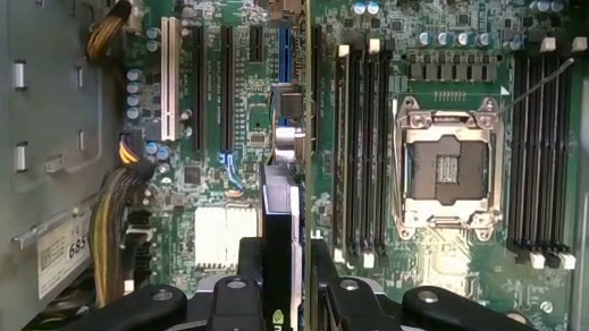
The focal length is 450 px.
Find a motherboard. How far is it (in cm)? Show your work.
Pixel: (436, 70)
Edge pixels: (125, 119), (576, 134)
Span in the image = √((576 − 125)² + (134 − 119)²) = 451 px
Actual span ≈ 31.7 cm
Depth = focal length × actual span / span in the image = 450 × 31.7 / 451 = 31.6 cm
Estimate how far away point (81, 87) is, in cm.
27.0
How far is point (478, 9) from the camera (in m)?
0.309
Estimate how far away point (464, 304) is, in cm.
10.3
